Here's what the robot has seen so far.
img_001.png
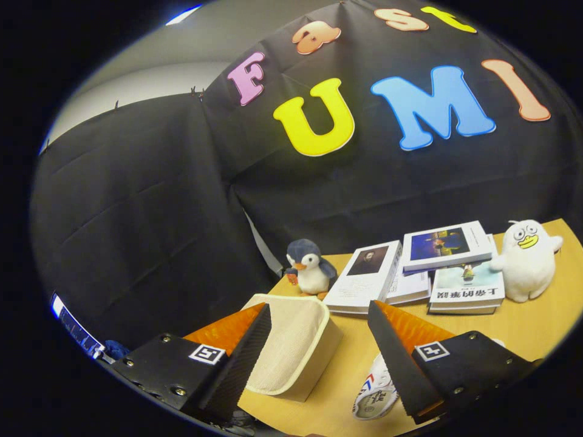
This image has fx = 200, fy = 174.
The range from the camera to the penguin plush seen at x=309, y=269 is 58.4 cm.
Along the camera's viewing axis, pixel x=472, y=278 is 28.2 cm out.
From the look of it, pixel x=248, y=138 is 95.9 cm from the camera.
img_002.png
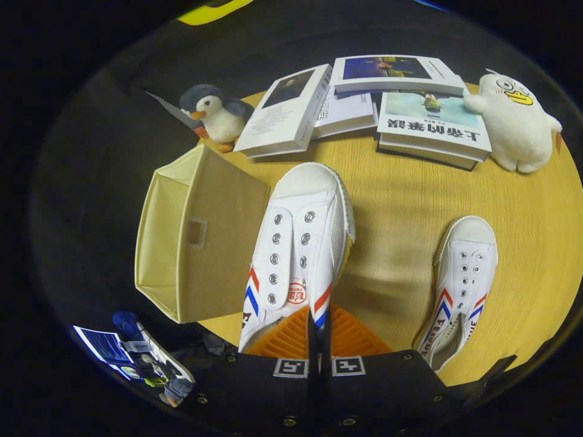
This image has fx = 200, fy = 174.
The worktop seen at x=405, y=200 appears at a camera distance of 26.6 cm.
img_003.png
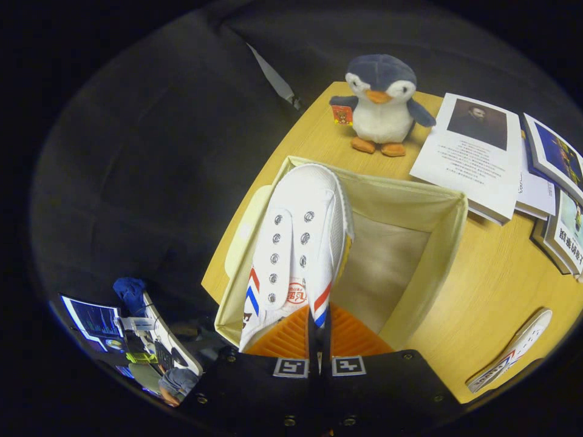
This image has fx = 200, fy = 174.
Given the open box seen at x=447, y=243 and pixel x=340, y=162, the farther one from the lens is pixel x=340, y=162.
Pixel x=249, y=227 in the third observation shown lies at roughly 46.1 cm from the camera.
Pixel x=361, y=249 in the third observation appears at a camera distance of 31.4 cm.
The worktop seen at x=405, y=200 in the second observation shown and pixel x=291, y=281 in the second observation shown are 23.2 cm apart.
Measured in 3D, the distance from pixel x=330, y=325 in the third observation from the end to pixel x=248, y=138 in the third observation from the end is 100.3 cm.
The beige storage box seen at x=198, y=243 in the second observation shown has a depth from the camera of 24.4 cm.
